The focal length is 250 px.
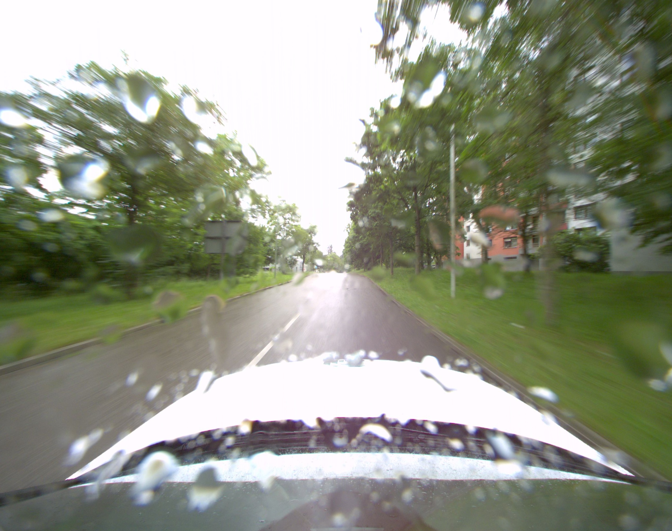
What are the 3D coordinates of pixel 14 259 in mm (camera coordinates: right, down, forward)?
(-16530, -243, 12749)

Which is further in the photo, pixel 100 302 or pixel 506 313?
pixel 100 302

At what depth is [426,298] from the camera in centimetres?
987

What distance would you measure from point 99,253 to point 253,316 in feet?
71.6

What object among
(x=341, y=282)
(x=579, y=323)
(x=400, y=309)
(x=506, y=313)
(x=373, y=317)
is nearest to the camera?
(x=579, y=323)

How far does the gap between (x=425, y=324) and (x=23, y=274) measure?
1036 inches

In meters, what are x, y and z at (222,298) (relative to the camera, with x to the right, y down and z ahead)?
(-5.10, 1.48, 10.88)

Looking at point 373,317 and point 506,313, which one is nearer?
point 506,313

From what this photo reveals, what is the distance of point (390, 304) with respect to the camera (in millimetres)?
9554

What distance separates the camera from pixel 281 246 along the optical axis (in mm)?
38484

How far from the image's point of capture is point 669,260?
53.5 ft

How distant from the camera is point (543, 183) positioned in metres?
5.11

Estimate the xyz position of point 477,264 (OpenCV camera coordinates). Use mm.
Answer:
(11730, 77, 21565)

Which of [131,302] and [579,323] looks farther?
[131,302]

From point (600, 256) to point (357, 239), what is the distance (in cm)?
3173

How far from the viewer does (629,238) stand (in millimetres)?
17818

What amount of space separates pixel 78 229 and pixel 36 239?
1809 mm

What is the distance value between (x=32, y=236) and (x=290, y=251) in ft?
86.4

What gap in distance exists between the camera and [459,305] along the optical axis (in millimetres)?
7631

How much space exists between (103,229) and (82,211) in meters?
3.89

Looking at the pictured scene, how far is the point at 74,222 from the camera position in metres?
12.6

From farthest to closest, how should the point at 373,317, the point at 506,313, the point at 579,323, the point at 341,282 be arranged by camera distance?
the point at 341,282
the point at 373,317
the point at 506,313
the point at 579,323

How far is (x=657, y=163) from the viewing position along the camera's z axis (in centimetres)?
567
